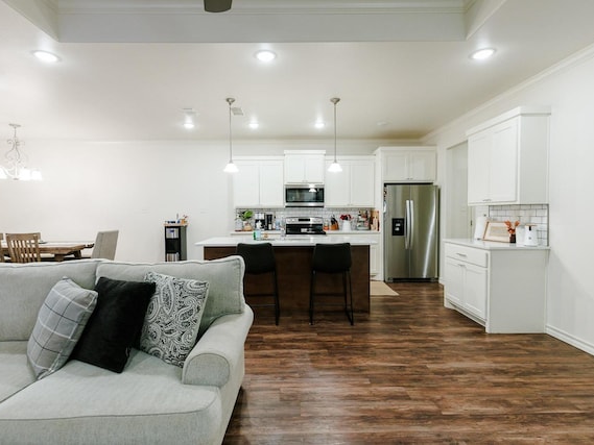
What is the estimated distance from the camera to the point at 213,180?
5779mm

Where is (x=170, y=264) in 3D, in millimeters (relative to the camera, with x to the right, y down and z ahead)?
(-797, 263, 1879)

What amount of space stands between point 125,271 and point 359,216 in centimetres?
460

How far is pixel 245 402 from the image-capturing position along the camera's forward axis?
1935 millimetres

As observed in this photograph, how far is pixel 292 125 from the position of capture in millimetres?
4859

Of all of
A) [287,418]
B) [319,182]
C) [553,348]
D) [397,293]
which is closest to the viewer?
[287,418]

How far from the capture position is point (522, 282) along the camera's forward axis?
10.1ft

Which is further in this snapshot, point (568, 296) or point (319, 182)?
point (319, 182)

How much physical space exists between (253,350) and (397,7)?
3103mm

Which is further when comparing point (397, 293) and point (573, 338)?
point (397, 293)

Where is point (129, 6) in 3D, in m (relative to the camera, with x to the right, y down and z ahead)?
(-1.30, -1.68, 2.32)

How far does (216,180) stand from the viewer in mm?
5780

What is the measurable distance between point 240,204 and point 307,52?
11.1 ft

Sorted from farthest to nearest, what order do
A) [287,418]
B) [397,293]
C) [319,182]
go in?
[319,182], [397,293], [287,418]

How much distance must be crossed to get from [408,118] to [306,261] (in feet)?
8.95

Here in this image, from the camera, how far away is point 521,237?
3.29 m

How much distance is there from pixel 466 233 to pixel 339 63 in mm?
3691

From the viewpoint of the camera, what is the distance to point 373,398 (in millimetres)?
1992

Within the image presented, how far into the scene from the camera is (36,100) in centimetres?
366

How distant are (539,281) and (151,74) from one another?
4.43 m

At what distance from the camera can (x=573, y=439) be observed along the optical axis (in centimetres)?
166

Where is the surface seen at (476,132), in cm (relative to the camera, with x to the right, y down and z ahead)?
(219, -110, 372)

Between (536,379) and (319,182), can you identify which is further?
(319,182)
